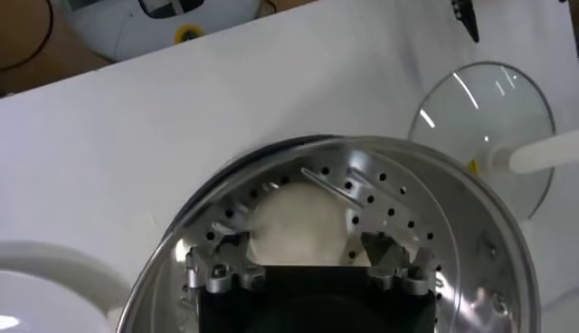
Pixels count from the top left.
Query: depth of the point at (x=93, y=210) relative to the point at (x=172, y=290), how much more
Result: Approx. 110 mm.
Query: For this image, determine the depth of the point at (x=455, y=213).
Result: Approx. 265 mm.
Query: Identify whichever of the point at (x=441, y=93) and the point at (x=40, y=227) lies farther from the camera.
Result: The point at (x=441, y=93).
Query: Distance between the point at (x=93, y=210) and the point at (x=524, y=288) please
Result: Approx. 428 mm.
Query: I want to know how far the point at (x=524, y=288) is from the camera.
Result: Approx. 224 mm.
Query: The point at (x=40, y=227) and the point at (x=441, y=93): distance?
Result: Approx. 556 mm.
